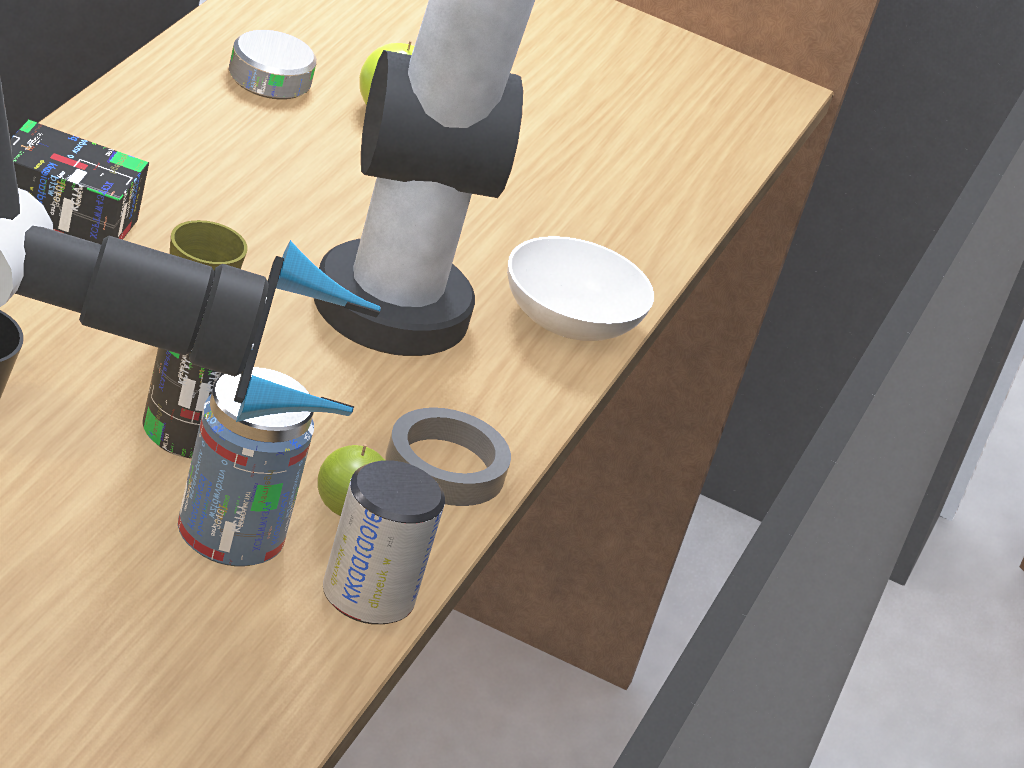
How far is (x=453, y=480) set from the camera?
2257mm

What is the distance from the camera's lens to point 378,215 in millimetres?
2398

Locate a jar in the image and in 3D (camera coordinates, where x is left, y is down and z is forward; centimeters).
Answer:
(243,477), at (20.3, 7.1, 207.9)

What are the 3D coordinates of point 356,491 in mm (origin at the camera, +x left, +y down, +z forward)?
(117, 81, 2071)

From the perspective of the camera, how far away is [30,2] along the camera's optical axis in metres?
2.892

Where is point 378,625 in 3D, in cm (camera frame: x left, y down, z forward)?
(10.3, 18.7, 212.1)

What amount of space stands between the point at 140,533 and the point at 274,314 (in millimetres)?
352

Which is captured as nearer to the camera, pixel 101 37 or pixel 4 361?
pixel 4 361

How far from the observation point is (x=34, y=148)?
2434mm

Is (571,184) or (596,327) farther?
(571,184)

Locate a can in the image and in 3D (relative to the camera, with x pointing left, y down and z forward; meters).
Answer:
(272,64), at (0.238, -0.318, 2.727)

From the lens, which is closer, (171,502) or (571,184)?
(171,502)

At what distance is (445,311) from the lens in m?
2.440

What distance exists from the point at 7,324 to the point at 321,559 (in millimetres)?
316

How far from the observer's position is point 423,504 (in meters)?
2.076

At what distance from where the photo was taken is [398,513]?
2.059m

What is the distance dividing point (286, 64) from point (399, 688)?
101.3 cm

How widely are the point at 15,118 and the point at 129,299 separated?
1209 mm

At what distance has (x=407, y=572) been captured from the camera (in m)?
2.093
